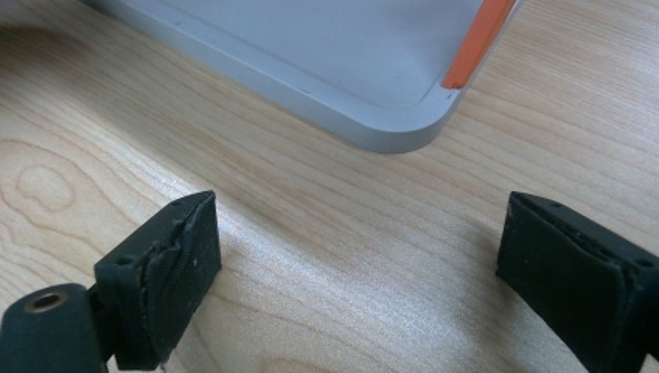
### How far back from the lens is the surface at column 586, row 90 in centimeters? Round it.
13 cm

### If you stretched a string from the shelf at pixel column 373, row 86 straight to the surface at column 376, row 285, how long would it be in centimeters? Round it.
7 cm

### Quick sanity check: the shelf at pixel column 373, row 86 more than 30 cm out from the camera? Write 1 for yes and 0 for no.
0

